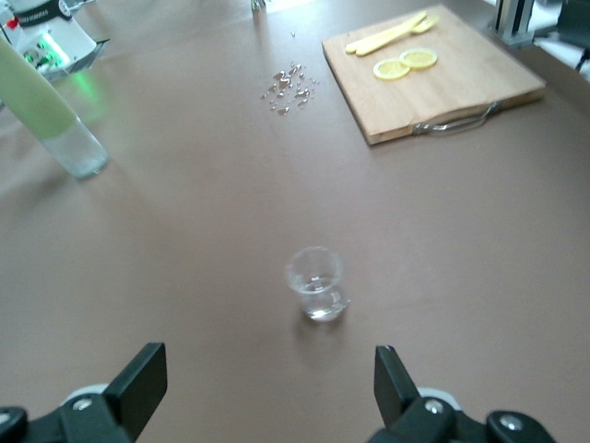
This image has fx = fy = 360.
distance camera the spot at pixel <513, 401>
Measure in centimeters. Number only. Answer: 26.7
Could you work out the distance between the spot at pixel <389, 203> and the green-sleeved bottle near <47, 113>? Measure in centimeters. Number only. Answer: 51.8
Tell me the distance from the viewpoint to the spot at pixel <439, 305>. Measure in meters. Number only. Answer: 0.328
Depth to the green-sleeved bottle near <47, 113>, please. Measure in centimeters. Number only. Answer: 53.3
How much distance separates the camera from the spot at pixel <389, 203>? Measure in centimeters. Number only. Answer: 41.9
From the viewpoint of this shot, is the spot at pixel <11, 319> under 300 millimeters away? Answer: No.
